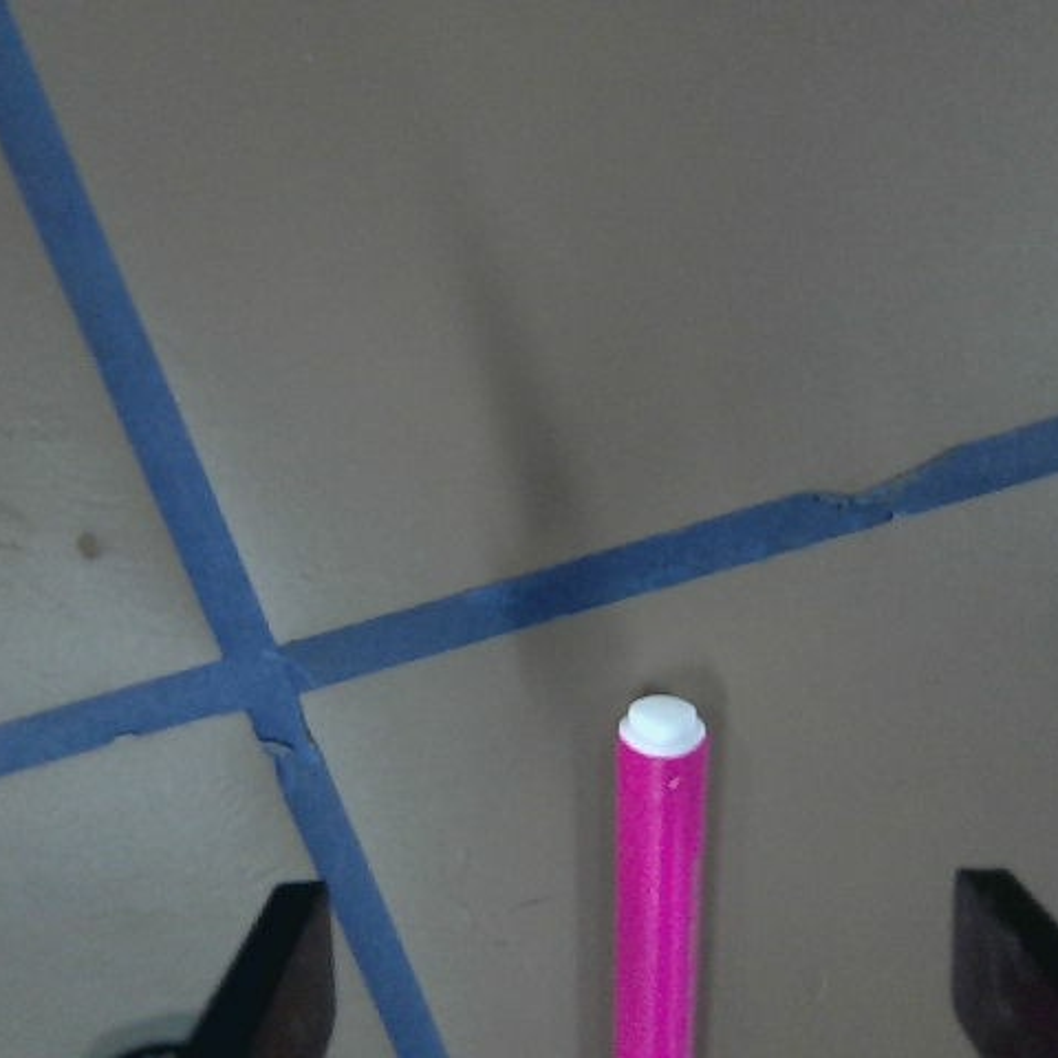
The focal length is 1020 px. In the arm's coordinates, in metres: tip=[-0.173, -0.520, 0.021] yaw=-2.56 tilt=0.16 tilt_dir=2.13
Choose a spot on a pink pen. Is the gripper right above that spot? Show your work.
Pink pen: pixel (660, 732)
Where the gripper would land: (628, 820)
Offset right in the image ~ 0.006 m
Offset up in the image ~ 0.019 m
Image right, in the arm's axes = (cos(yaw), sin(yaw)) = (cos(-2.56), sin(-2.56)) = (-0.836, -0.549)
Image up, in the arm's axes = (-sin(yaw), cos(yaw)) = (0.549, -0.836)
Move = offset right * image right + offset up * image up = 0.006 * (-0.836, -0.549) + 0.019 * (0.549, -0.836) = (0.005, -0.019) m
Goal = tip + move = (-0.173, -0.520) + (0.005, -0.019) = (-0.168, -0.539) m
Length of the move = sqrt(0.005**2 + (-0.019)**2) = 0.01965 m
Lined up (within 0.02 m)? 0.01965 < 0.02, so yes
